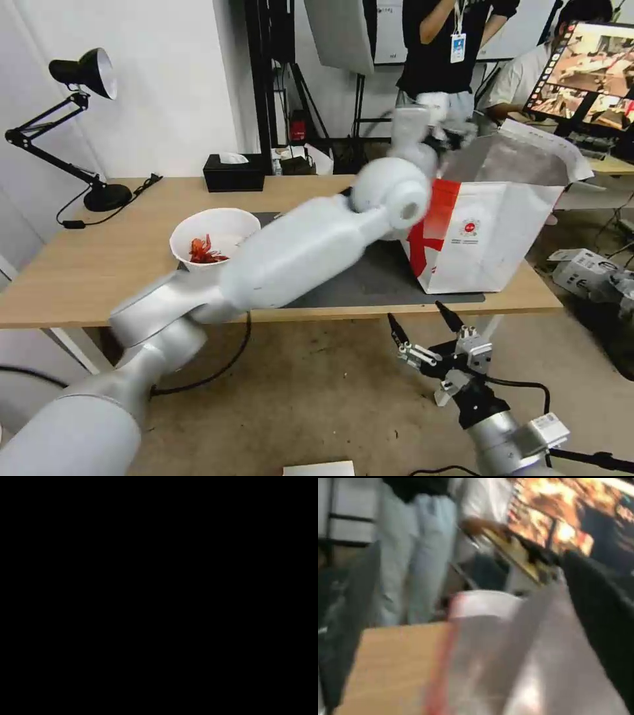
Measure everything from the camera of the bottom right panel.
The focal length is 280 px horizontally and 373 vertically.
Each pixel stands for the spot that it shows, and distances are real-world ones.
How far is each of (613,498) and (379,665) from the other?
44.62 inches

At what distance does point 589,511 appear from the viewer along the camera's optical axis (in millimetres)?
1313

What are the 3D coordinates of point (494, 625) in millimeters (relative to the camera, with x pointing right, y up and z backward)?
(25, -29, -397)

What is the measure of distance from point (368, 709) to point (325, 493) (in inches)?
88.21

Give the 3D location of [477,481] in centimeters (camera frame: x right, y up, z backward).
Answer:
(1.0, 59.9, -191.3)

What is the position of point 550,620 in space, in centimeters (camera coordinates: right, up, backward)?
(11.8, -2.7, -46.9)

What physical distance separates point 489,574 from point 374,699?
1.410m

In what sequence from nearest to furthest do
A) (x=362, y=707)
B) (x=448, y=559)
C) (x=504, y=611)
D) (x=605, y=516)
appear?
(x=504, y=611) → (x=362, y=707) → (x=605, y=516) → (x=448, y=559)

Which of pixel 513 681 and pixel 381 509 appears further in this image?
pixel 381 509

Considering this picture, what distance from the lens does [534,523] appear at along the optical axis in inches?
54.98

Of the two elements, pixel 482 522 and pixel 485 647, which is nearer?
pixel 485 647

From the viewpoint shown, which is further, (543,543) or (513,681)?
(543,543)

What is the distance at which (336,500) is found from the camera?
2.380 metres

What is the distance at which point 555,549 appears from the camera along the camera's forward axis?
1386 millimetres

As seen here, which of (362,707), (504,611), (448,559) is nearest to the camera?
(504,611)

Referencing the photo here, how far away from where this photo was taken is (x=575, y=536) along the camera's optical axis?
53.09 inches

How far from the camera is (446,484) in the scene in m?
1.388

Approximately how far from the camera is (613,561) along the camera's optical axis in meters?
1.317

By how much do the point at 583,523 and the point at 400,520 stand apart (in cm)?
86.6

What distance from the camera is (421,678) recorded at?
2.127ft

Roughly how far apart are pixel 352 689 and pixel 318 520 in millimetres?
2233

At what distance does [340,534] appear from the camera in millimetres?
2581

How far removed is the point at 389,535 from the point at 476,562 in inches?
28.94
